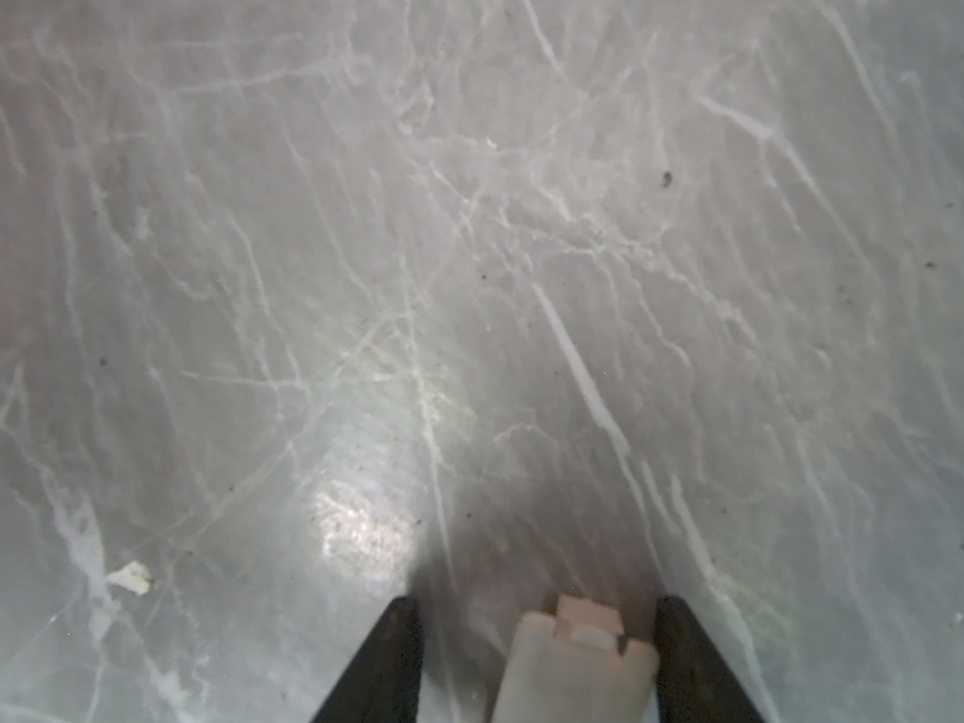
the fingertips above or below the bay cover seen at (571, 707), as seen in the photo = above
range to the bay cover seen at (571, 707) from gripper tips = 15 mm
